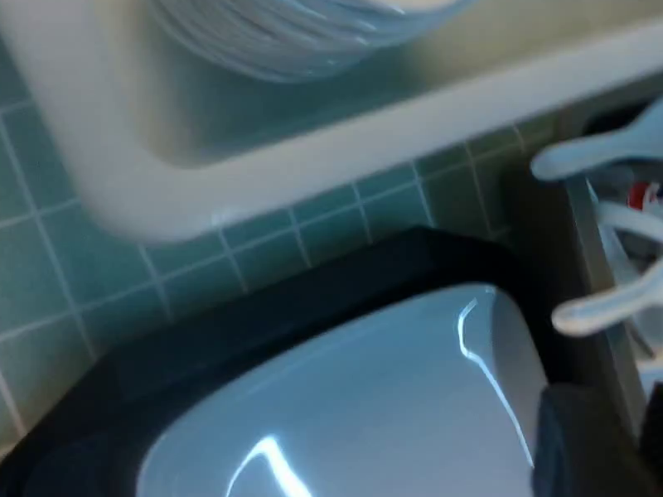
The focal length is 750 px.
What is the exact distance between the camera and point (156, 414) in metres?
0.357

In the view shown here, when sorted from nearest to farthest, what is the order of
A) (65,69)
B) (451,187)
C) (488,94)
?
(65,69), (488,94), (451,187)

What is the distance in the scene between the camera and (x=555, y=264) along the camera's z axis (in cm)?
39.2

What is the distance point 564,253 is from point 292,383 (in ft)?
0.502

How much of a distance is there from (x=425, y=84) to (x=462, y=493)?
23.2 cm

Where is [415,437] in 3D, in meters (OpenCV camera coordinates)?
(0.046, 0.103, 0.410)

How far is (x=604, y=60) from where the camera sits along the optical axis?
0.294 meters

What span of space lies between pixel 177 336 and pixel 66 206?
0.257 ft

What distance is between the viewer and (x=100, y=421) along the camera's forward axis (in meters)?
0.347

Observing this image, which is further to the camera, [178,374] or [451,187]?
[451,187]

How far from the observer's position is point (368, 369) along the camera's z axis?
1.306ft

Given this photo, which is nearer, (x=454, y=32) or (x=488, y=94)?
(x=488, y=94)

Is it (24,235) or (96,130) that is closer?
(96,130)

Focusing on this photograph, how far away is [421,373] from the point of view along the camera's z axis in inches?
16.14

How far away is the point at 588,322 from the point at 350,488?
15.3 cm

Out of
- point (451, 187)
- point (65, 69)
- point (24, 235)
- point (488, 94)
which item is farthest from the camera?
point (451, 187)

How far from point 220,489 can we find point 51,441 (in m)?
0.082

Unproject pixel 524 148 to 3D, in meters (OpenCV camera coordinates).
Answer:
(0.117, -0.061, 0.453)

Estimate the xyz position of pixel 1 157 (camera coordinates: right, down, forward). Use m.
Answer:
(-0.146, -0.040, 0.338)

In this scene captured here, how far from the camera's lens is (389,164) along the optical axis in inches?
10.27

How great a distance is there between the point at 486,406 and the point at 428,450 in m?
0.042

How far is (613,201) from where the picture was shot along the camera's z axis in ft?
1.289

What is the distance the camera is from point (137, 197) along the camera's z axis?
0.741ft
